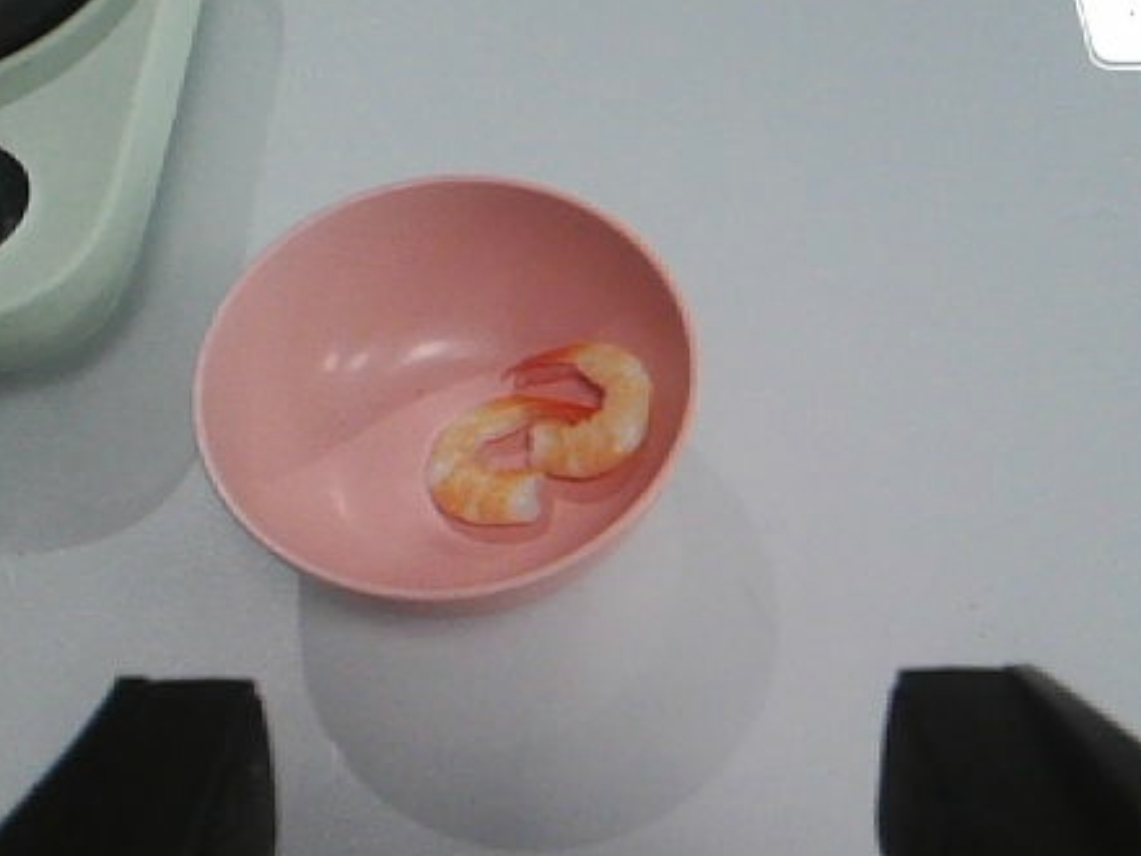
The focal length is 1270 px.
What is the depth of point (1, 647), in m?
0.37
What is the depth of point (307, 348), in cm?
37.0
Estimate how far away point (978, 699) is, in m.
0.10
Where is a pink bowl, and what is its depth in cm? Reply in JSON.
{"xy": [382, 320], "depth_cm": 38.5}
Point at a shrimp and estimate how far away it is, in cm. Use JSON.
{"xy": [566, 450], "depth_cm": 36.6}
